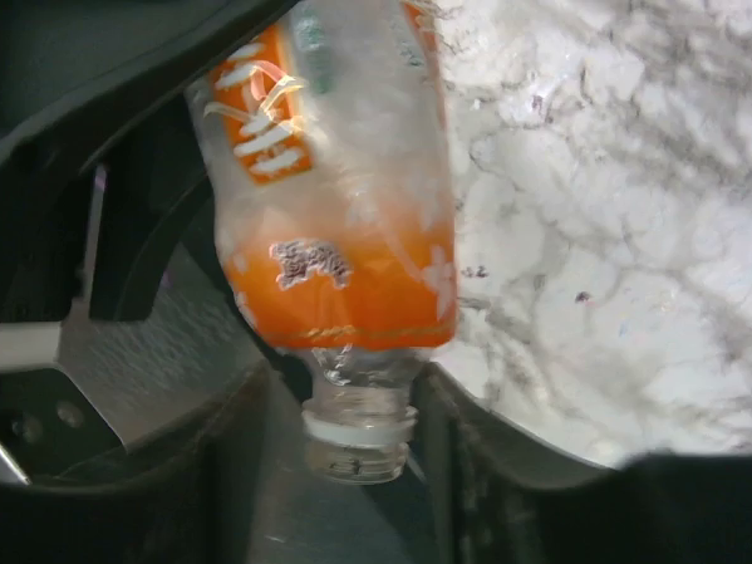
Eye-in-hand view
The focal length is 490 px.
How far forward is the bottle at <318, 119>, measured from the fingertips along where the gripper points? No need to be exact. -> 2 centimeters
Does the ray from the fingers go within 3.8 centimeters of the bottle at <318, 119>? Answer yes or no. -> no
